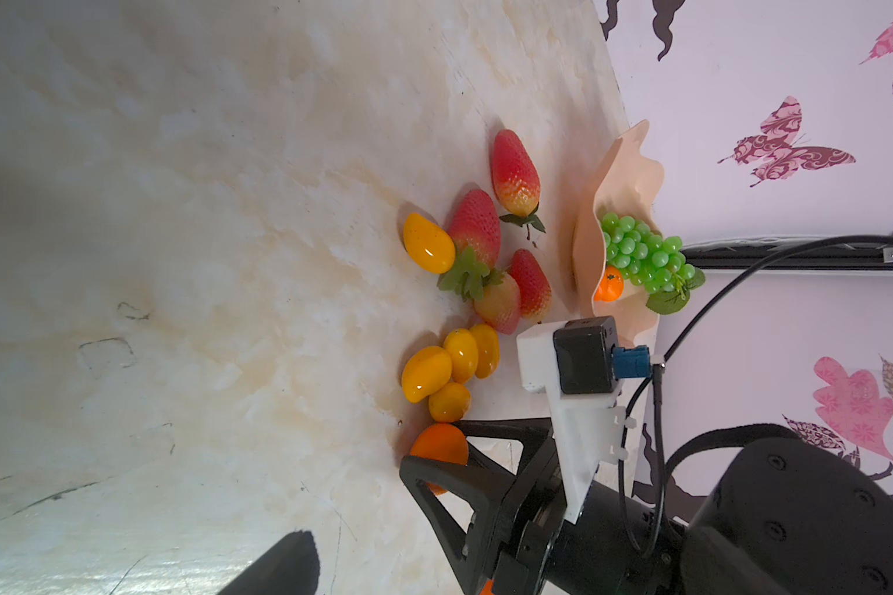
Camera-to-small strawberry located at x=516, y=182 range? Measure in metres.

I'd estimate 0.289 metres.

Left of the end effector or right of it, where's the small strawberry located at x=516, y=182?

Looks like right.

